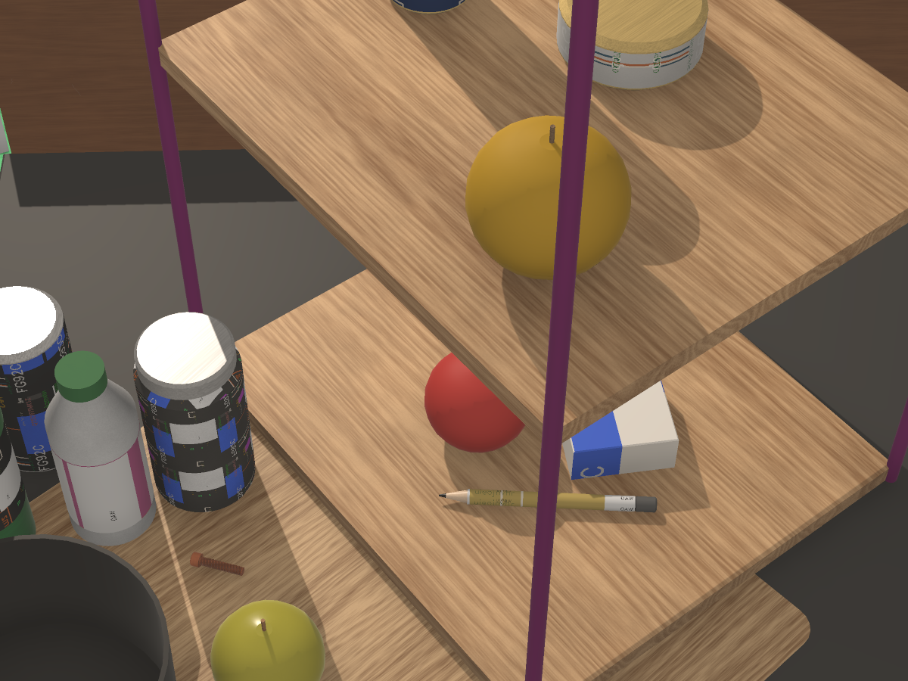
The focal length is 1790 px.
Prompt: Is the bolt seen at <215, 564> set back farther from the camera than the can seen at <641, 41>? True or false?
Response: true

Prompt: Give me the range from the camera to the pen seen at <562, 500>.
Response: approx. 117.1 cm

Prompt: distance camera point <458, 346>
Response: approx. 89.8 cm

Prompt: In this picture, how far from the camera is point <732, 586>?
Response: approx. 115.1 cm

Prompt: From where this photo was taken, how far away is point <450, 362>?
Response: approx. 117.8 cm

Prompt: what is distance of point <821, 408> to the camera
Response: approx. 123.4 cm

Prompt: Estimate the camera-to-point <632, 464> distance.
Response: approx. 119.0 cm

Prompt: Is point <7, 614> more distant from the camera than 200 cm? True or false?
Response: false

